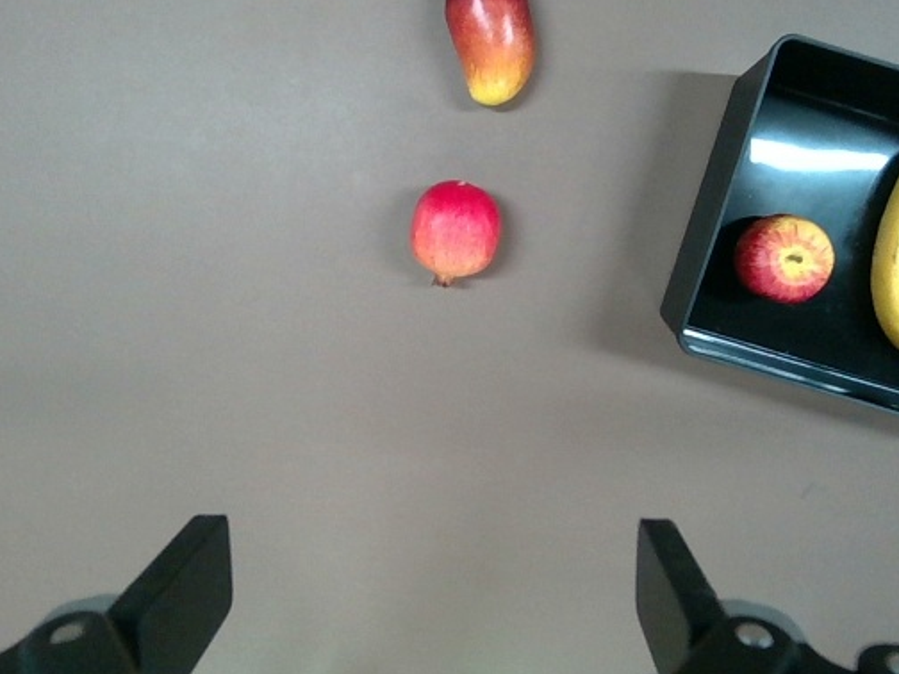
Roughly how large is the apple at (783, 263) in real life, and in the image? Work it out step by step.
Real size ≈ 6.9 cm
Endpoints: (783, 216), (783, 304)
Size in the image = 304 - 216 = 88 px
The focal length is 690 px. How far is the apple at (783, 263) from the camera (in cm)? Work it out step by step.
Depth = focal length × real size / size in the image = 690 × 6.9 / 88 = 54.1 cm
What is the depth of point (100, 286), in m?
0.63
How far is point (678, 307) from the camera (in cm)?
54.5
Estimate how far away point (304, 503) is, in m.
0.65
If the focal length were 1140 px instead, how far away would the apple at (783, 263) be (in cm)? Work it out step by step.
Depth = focal length × real size / size in the image = 1140 × 6.9 / 88 = 89.4 cm
